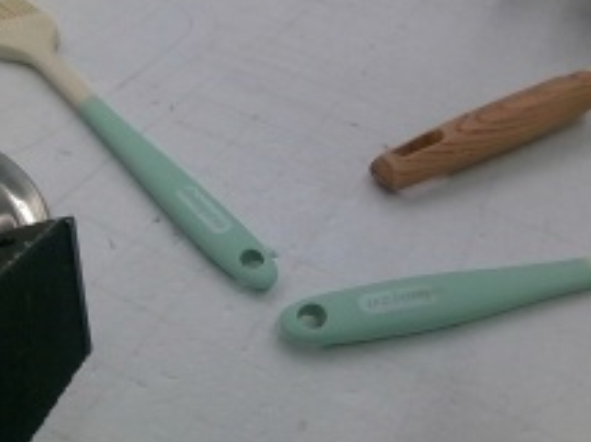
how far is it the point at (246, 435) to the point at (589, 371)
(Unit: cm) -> 10 cm
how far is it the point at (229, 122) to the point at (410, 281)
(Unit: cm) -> 10 cm
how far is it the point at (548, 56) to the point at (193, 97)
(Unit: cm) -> 19 cm
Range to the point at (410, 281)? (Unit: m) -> 0.18 m
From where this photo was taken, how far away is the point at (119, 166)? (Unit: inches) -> 8 in
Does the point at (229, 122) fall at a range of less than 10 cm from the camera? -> no
